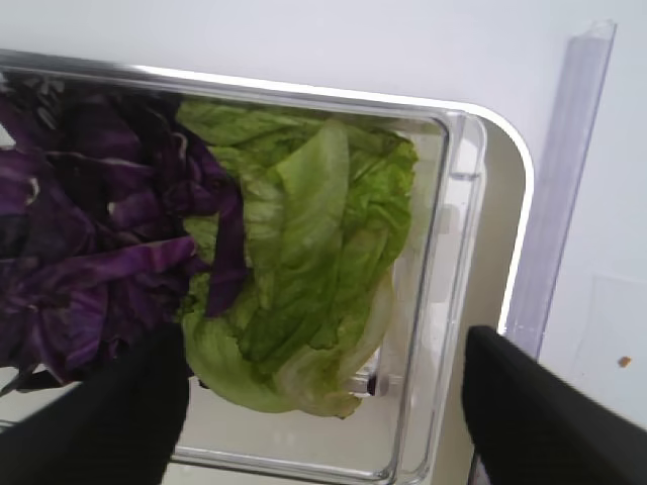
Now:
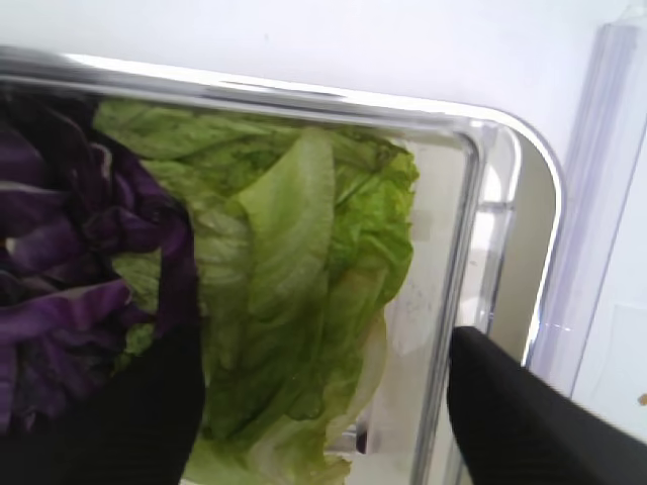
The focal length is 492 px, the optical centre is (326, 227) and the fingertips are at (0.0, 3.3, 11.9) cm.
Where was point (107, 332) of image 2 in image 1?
[176, 279]
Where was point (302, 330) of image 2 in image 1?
[322, 278]
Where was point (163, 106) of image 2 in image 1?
[225, 104]
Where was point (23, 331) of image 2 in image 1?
[116, 272]
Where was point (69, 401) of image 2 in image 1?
[143, 332]
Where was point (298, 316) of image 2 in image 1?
[318, 264]
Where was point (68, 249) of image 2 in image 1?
[151, 212]
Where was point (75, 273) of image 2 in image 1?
[155, 230]
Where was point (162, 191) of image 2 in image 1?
[221, 170]
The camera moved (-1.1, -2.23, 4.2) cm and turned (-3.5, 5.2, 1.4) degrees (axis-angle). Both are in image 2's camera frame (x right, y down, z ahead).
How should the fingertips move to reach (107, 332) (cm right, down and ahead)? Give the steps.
Match in image 1: (176, 279)
Lens distortion: small
With the camera's turn undone = (176, 279) rotated by (3.5, -5.2, -1.4) degrees = (128, 254)
Parallax in y = 254 − 332 = -78 px
Pixels from centre = 254 − 227 = 27 px
Depth = (focal length × move down − pixels from centre × move ahead) ÷ parallax = (492 × (-2.23) − 27 × 4.2) ÷ (-78) = (-1097.16 − 113.4) ÷ (-78) = -1210.56 ÷ (-78) = 15.5 cm
Right of the camera = (x − centre x) × depth ÷ focal length = (107 − 326) × 15.5 ÷ 492 = -6.9 cm
Down from the camera = (y − centre y) × depth ÷ focal length = (332 − 227) × 15.5 ÷ 492 = 3.3 cm
Offset = (right, down, depth) − fingertips = (-6.9, 3.3, 15.5) − (0.0, 3.3, 11.9) = (-6.9, 0.0, 3.6) cm
Would closing now pinch that exact spot? no
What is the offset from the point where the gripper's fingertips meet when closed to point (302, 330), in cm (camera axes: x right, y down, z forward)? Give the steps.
Match in image 1: (322, 278)
Lens distortion: small
With the camera's turn undone = (322, 278) rotated by (3.5, -5.2, -1.4) degrees = (278, 249)
Parallax in y = 249 − 330 = -81 px
Pixels from centre = 249 − 227 = 22 px
Depth = (focal length × move down − pixels from centre × move ahead) ÷ parallax = (492 × (-2.23) − 22 × 4.2) ÷ (-81) = (-1097.16 − 92.4) ÷ (-81) = -1189.56 ÷ (-81) = 14.7 cm
Right of the camera = (x − centre x) × depth ÷ focal length = (302 − 326) × 14.7 ÷ 492 = -0.7 cm
Down from the camera = (y − centre y) × depth ÷ focal length = (330 − 227) × 14.7 ÷ 492 = 3.1 cm
Offset = (right, down, depth) − fingertips = (-0.7, 3.1, 14.7) − (0.0, 3.3, 11.9) = (-0.7, -0.2, 2.8) cm
Would closing now pinch that exact spot? no
